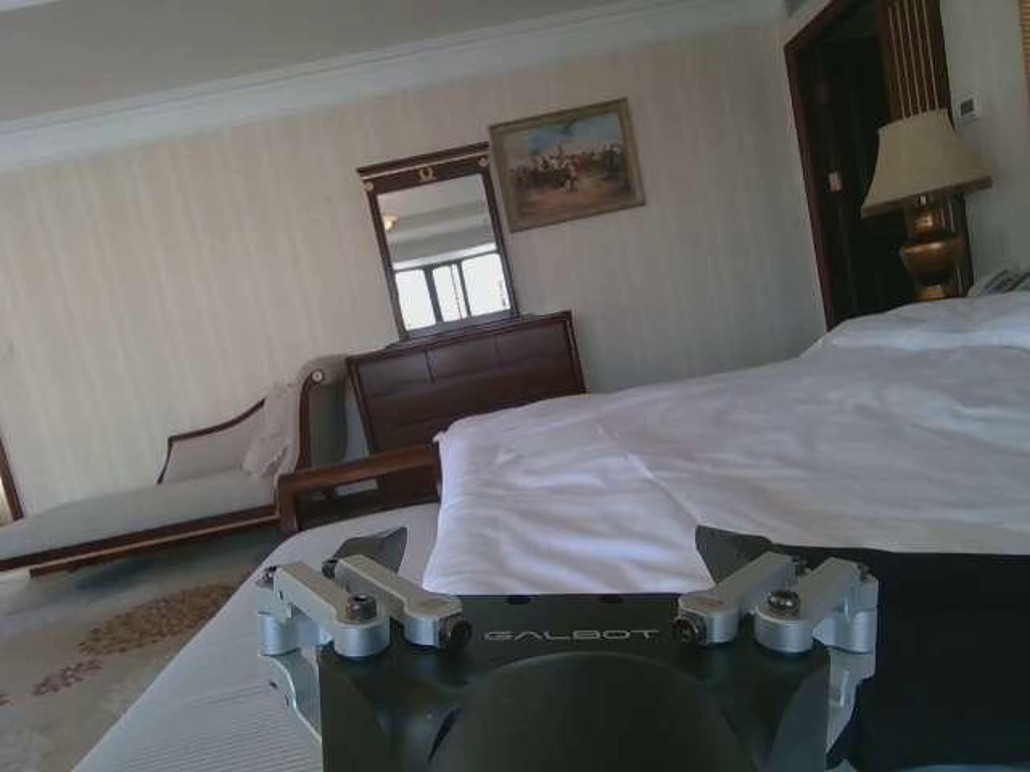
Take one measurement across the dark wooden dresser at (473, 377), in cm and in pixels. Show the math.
Physical span: about 112.8 cm
Edge pixels: (359, 406), (576, 352)
Apparent span = sqrt((576 - 359)^2 + (406 - 352)^2) = 224 px
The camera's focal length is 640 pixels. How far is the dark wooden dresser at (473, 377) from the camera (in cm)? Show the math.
Distance = focal length * physical span / apparent span = 640 * 112.8 / 224 = 322.3 cm
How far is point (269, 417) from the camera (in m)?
3.227
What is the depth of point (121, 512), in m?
3.023
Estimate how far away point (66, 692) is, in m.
2.016
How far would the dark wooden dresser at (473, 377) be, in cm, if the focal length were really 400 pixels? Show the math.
Distance = focal length * physical span / apparent span = 400 * 112.8 / 224 = 201.4 cm
